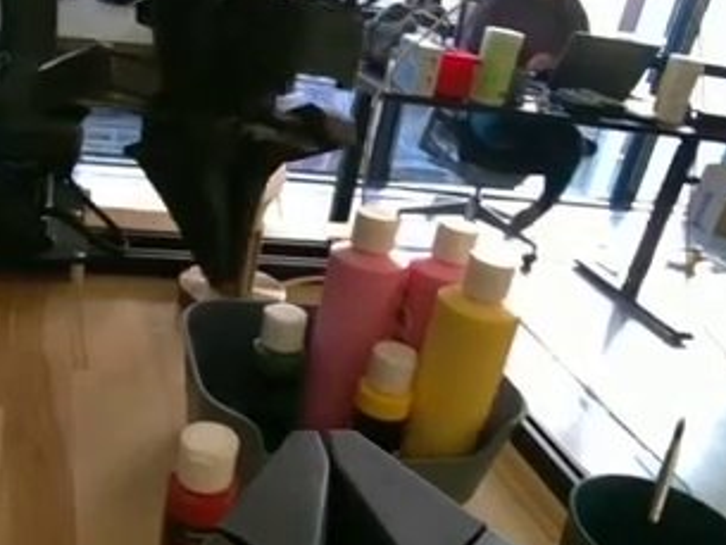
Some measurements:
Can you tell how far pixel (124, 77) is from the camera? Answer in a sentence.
The distance between the lens and pixel (124, 77) is 318 millimetres.

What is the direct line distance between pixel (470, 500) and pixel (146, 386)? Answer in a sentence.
The segment joining pixel (470, 500) and pixel (146, 386) has a length of 241 millimetres.

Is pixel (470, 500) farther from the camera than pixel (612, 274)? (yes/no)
no

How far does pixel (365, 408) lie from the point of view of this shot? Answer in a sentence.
The picture puts pixel (365, 408) at a depth of 460 millimetres.

